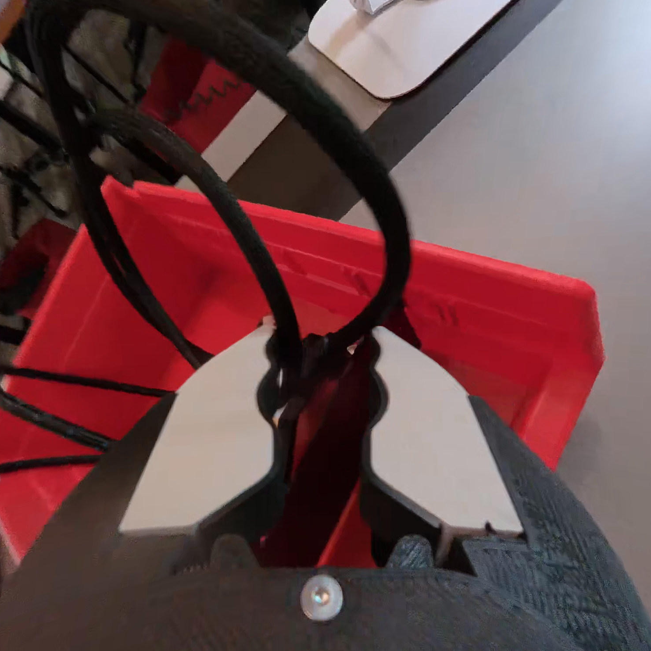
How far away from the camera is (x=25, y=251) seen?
1642mm

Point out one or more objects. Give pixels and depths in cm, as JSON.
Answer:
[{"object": "red bin", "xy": [495, 309], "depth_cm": 13.1}]

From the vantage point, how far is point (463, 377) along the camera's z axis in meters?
0.198

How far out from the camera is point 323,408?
145 millimetres

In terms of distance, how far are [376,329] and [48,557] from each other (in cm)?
9.9

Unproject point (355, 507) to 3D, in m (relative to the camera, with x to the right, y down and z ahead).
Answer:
(0.018, 0.105, 0.194)

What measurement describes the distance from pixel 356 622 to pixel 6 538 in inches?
9.32

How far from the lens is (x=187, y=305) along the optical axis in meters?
0.310

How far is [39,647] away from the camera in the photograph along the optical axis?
0.144ft

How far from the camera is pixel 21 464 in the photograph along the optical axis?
0.734 ft

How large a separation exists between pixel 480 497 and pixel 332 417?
0.282 ft

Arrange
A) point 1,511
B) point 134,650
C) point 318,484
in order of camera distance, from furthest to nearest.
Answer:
point 1,511, point 318,484, point 134,650

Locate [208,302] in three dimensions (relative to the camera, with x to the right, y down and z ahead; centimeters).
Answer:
(-10.3, -1.8, 31.5)

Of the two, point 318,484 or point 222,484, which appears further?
point 318,484

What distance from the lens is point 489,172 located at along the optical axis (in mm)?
236

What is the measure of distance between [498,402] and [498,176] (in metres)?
0.144

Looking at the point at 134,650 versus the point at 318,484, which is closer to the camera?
the point at 134,650

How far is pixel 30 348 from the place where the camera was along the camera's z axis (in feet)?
0.770
